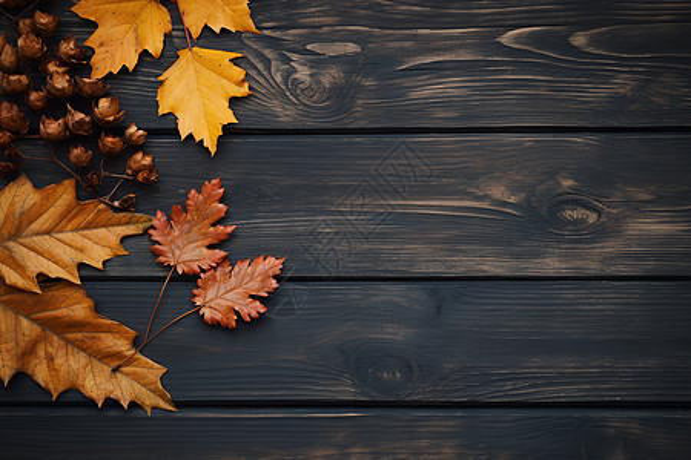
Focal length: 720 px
* **the red oak leaf at column 192, row 232 width (real):** 5.3 cm
* **the yellow maple leaf at column 201, row 92 breadth:** 6.1 cm
* **est. distance the red oak leaf at column 192, row 232 to the yellow maple leaf at column 201, row 92:** 9.5 cm
